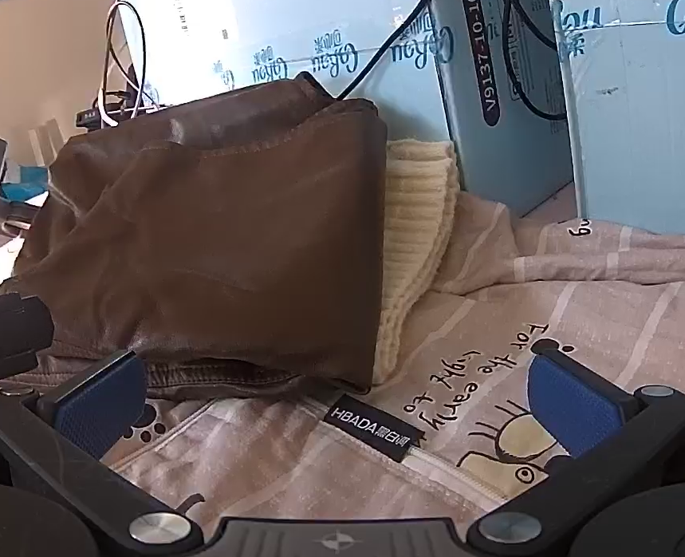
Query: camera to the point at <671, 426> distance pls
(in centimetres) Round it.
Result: 7
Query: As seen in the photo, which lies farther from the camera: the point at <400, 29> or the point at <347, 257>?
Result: point at <400, 29>
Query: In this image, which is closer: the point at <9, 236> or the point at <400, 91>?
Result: point at <400, 91>
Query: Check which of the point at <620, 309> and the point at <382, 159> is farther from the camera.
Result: point at <382, 159>
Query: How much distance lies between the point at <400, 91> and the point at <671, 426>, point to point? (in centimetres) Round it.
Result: 32
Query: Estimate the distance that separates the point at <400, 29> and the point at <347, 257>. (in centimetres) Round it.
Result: 16
